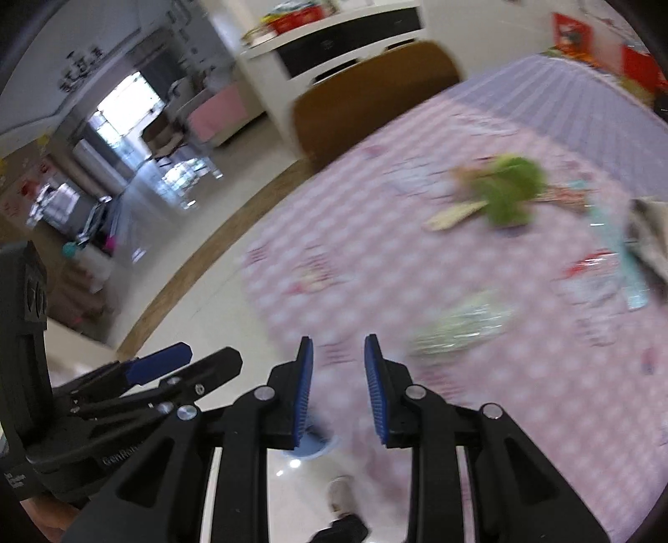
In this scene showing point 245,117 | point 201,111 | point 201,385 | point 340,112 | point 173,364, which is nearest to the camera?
point 201,385

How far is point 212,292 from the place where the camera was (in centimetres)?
132.2

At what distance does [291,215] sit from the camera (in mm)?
288

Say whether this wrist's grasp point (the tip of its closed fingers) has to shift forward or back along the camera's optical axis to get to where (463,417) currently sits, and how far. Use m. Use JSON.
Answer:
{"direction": "back", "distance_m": 0.065}

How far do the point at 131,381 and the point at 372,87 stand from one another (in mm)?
492

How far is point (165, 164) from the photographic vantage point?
242.4cm

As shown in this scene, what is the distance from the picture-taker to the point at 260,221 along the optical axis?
1.45 metres

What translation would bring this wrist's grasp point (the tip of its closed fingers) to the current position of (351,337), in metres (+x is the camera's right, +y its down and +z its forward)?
(0.011, 0.010, 0.074)

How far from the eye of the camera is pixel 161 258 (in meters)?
1.73

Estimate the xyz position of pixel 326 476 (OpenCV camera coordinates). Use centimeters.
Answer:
(-3.7, 70.6, 72.4)

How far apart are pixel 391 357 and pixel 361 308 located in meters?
0.05

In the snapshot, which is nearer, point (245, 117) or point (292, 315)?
point (292, 315)

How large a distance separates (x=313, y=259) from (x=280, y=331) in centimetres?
7.6

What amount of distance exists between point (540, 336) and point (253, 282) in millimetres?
273

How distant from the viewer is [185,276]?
58.54 inches

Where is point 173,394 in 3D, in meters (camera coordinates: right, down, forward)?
(-0.071, 0.050, 0.087)

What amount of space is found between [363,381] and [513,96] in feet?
1.66

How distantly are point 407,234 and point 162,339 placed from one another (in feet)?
5.41

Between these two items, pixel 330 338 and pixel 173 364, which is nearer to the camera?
pixel 173 364

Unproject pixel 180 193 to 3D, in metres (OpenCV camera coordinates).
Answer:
(-1.597, -0.879, 2.169)

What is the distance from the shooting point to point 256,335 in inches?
43.09

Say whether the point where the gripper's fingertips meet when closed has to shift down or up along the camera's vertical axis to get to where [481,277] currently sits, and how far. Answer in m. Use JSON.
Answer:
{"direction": "up", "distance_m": 0.039}

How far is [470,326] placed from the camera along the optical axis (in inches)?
6.86

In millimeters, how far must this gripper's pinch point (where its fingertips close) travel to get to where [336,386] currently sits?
75

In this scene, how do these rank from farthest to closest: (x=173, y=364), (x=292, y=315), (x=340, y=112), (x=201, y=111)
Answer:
1. (x=201, y=111)
2. (x=340, y=112)
3. (x=292, y=315)
4. (x=173, y=364)

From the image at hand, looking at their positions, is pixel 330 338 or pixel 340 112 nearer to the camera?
pixel 330 338

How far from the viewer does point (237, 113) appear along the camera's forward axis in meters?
2.05
